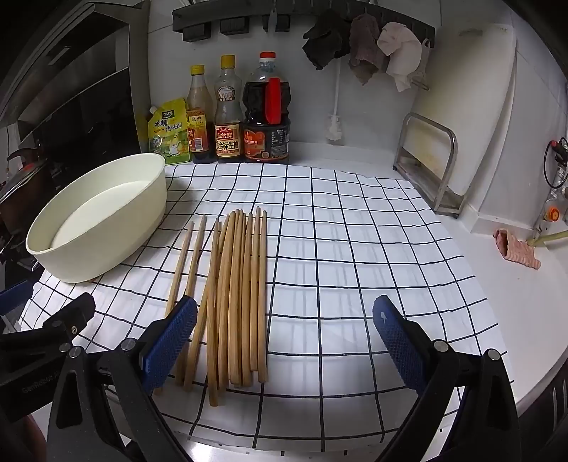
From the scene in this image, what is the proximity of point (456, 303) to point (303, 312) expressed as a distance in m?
0.19

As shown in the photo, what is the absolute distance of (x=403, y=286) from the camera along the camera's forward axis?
230 mm

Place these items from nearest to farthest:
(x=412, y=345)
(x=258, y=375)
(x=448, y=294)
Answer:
(x=412, y=345)
(x=258, y=375)
(x=448, y=294)

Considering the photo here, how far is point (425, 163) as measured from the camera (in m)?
0.38

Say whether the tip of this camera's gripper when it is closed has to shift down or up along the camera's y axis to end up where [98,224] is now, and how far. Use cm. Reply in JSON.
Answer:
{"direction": "up", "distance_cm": 5.6}

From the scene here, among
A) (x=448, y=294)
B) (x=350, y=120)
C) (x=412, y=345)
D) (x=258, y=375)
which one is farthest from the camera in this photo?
(x=350, y=120)

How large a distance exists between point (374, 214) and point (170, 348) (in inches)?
13.32

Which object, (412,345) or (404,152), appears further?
(404,152)

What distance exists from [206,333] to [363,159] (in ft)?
1.73

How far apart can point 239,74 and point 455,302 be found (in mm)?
579

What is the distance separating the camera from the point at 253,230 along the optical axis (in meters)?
0.30

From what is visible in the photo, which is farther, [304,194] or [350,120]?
[350,120]

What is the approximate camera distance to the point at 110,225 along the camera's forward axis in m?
0.19

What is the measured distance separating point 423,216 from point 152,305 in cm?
41.7

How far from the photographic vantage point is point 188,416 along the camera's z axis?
4.74 inches

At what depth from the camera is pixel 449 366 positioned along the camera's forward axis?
5.0 cm

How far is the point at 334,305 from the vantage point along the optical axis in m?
0.21

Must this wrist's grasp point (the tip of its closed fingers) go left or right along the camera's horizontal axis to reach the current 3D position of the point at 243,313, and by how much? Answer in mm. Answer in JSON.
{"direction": "left", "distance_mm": 41}

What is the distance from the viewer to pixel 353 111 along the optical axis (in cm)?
44.3

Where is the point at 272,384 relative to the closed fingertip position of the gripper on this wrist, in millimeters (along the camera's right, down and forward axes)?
(-11, 79, 22)

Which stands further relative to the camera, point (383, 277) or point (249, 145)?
point (249, 145)

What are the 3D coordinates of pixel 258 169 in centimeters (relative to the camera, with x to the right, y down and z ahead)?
(-5.2, -14.2, 40.6)

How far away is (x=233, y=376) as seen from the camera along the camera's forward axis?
0.15m

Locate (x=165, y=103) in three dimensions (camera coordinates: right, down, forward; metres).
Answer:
(-0.317, -0.370, 0.429)

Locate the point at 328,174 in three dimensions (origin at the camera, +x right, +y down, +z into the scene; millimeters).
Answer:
(84, -132, 404)

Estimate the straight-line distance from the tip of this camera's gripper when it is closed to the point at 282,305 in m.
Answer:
0.09

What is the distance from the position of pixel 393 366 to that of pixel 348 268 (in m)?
0.13
